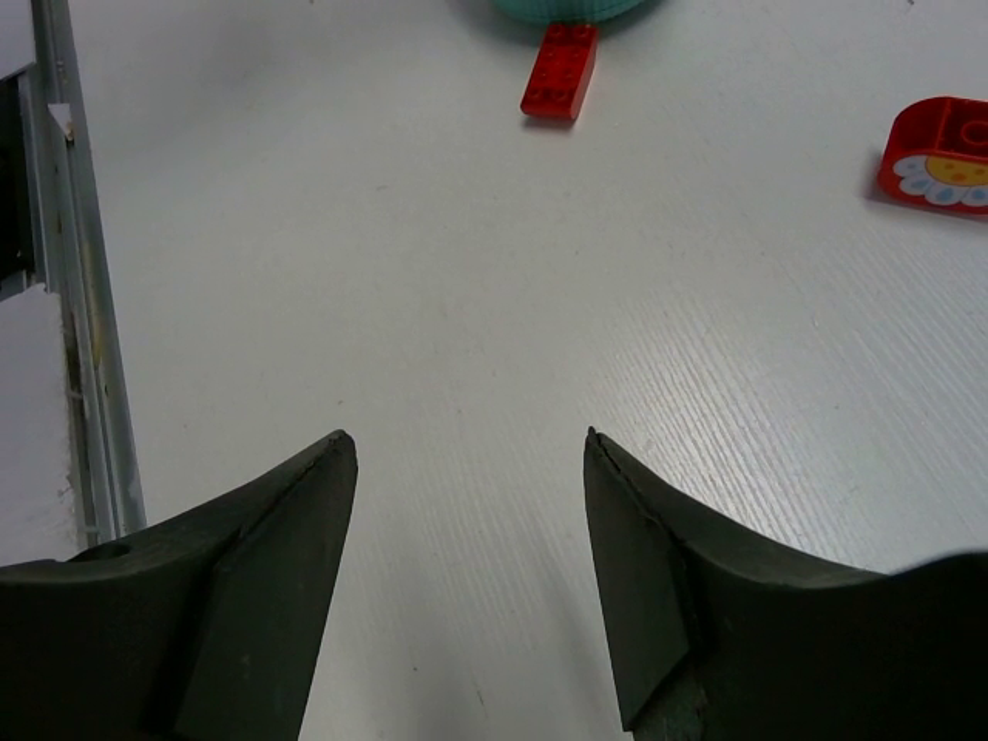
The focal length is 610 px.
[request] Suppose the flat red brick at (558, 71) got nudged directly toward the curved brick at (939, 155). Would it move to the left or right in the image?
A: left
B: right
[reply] B
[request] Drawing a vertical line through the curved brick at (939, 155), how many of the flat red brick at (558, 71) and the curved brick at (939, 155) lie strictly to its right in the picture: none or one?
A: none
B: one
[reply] A
